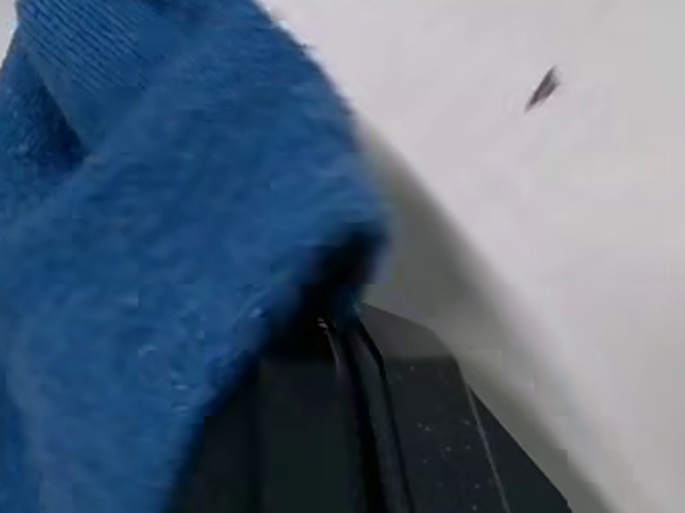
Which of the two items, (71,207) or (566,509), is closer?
(566,509)

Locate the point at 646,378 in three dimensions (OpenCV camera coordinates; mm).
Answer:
(38, 15, 105)

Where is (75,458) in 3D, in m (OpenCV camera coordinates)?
(-0.028, 0.022, 0.084)

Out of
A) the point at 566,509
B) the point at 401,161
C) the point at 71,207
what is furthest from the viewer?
the point at 401,161

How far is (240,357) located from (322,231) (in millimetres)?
15

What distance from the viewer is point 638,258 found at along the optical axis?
11.2 centimetres

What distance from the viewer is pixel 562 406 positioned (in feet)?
0.348

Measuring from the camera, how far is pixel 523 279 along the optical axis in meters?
0.114

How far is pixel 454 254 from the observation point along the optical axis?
0.118m

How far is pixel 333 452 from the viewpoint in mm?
64

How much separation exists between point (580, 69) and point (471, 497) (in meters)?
0.083

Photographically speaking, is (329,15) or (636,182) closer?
(636,182)

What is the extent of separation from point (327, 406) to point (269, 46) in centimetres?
5.1

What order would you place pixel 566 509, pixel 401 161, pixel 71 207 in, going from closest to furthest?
1. pixel 566 509
2. pixel 71 207
3. pixel 401 161

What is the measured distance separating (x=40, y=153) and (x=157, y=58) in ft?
0.096

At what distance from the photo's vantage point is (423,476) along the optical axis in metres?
0.064

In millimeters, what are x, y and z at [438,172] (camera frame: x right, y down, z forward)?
(14, -13, 124)

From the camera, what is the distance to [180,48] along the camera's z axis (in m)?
0.106

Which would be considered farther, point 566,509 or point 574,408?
point 574,408

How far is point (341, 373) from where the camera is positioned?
2.91 inches

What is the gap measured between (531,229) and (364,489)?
0.062 meters

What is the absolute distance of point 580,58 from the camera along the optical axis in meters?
0.127

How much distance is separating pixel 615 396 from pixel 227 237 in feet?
0.180
